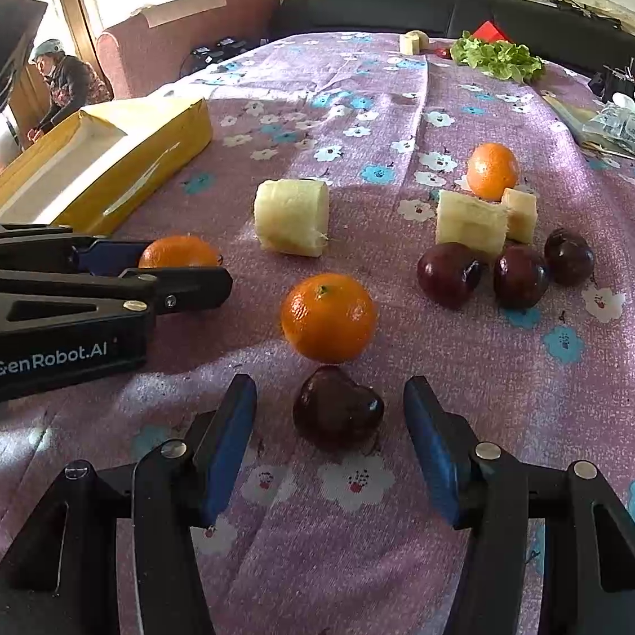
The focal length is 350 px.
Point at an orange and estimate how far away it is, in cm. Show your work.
Location: (328, 317)
Edges: (284, 333), (373, 303)
Size in pixels = sqrt((373 - 284)^2 + (333 - 303)^2) = 94 px
True size ≈ 3.5 cm
Distance from the camera = focal length * true size / size in pixels = 350 * 3.5 / 94 = 13.0 cm
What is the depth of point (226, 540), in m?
0.10
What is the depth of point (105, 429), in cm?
12.3
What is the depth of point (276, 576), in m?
0.09
